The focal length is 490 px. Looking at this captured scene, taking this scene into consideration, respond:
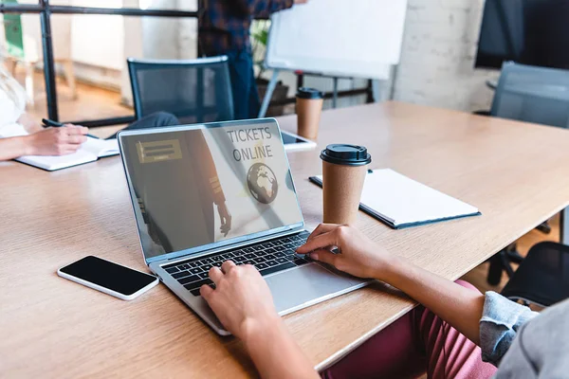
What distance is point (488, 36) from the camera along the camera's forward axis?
3262 millimetres

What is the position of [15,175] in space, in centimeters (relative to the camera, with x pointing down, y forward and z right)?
(-3, 108, -59)

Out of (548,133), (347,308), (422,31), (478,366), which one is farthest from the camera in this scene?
(422,31)

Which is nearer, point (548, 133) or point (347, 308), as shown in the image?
point (347, 308)

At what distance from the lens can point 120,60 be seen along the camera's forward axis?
485 centimetres

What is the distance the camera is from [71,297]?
2.12 ft

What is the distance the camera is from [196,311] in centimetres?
63

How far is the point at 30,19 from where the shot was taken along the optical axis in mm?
2738

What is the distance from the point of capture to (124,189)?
103 cm

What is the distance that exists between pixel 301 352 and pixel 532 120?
2136 mm

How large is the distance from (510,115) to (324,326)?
6.70 feet

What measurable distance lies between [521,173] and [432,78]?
2581 mm

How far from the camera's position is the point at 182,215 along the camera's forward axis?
76 cm

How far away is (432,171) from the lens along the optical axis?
1306mm

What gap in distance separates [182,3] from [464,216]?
2.95 metres

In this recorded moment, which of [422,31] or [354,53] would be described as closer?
[354,53]

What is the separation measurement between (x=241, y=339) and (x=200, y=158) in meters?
0.33

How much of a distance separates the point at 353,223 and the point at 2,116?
1.06 m

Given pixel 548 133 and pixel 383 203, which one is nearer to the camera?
pixel 383 203

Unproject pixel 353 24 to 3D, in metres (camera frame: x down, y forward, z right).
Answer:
(-0.97, 2.89, 0.40)

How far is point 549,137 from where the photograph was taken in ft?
5.85

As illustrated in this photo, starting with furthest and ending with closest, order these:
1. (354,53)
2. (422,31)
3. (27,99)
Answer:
(422,31), (354,53), (27,99)

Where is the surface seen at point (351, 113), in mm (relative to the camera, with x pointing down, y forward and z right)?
(-300, 1938, 263)
